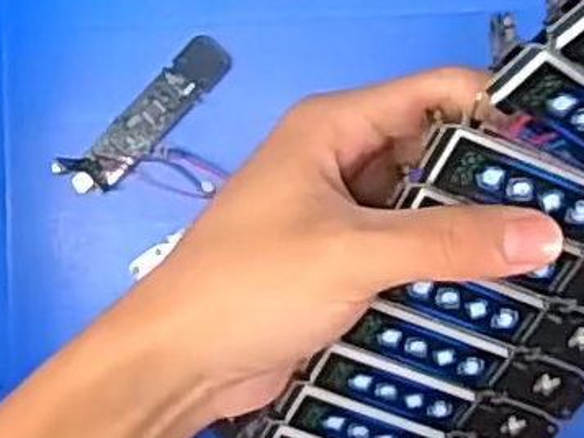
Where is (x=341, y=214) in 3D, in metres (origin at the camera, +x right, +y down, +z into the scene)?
(0.013, -0.001, 0.262)

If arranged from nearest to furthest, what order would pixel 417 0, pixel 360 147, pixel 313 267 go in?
pixel 313 267 → pixel 360 147 → pixel 417 0

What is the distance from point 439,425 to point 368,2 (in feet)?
0.58

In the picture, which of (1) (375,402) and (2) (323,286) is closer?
(2) (323,286)

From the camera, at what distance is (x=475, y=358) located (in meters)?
0.29

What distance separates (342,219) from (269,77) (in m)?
0.16

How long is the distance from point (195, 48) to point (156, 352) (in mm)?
165

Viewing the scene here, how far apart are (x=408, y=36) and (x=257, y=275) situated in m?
0.17

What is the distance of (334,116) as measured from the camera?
28.1 centimetres

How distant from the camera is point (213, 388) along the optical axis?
0.28 metres

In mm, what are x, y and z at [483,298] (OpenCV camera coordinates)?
(56, 23, 282)

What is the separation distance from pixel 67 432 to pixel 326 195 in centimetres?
10.5

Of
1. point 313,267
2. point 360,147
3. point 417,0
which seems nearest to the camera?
point 313,267

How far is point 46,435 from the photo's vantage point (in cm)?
28.9

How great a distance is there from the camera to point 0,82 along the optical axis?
1.335ft

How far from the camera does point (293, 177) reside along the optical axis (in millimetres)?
273

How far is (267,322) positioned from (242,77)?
6.44 inches

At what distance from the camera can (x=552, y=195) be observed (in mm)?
260

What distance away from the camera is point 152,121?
1.320 ft

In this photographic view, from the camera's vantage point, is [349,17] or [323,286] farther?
[349,17]

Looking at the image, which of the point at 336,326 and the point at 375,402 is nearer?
the point at 336,326

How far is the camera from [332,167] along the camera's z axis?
0.919 feet

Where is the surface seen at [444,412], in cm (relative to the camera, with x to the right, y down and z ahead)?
(4.8, 6.1, 30.6)
